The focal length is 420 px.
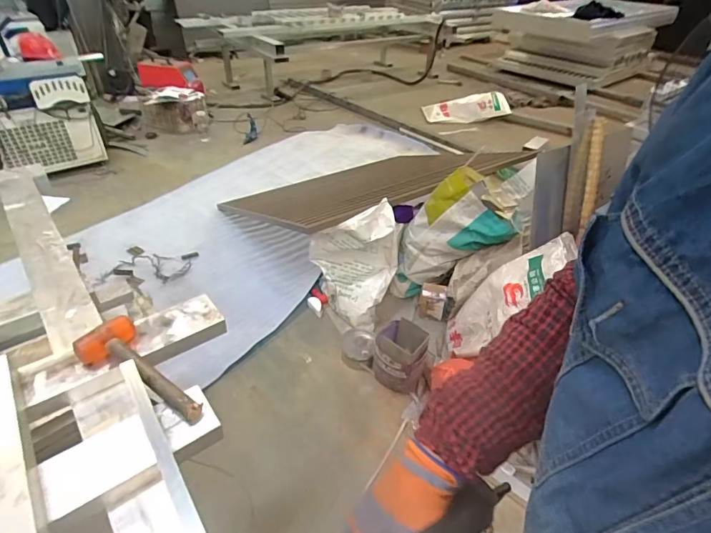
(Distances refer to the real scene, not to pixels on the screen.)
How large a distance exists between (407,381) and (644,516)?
4.745ft

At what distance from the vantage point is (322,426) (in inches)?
61.06

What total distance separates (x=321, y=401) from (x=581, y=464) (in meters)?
1.437

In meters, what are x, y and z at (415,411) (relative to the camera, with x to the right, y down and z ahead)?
(0.223, 0.541, 1.561)

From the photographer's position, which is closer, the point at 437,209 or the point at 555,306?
the point at 555,306

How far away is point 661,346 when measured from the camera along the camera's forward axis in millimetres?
242

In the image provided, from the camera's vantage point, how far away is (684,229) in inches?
9.24

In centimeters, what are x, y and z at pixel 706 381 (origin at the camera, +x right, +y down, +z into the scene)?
(16.2, 5.3, 19.3)

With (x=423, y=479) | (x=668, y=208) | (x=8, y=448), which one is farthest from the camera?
(x=8, y=448)

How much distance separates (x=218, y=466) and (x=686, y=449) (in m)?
1.455

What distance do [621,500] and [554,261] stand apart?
1230 millimetres

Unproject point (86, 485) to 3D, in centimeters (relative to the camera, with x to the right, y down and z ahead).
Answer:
(-38.7, 31.6, 60.2)

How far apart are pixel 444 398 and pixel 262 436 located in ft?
4.109

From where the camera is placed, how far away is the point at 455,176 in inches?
67.34

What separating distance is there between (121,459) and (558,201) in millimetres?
1612

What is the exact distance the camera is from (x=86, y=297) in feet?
3.158

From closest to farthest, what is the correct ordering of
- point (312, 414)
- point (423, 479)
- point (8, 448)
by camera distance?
point (423, 479), point (8, 448), point (312, 414)

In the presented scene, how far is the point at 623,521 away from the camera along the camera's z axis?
9.32 inches

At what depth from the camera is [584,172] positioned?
158.6 centimetres

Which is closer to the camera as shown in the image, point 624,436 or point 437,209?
point 624,436

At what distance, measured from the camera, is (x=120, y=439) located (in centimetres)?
65.7

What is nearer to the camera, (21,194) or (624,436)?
(624,436)

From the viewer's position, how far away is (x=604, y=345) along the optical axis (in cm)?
27.0
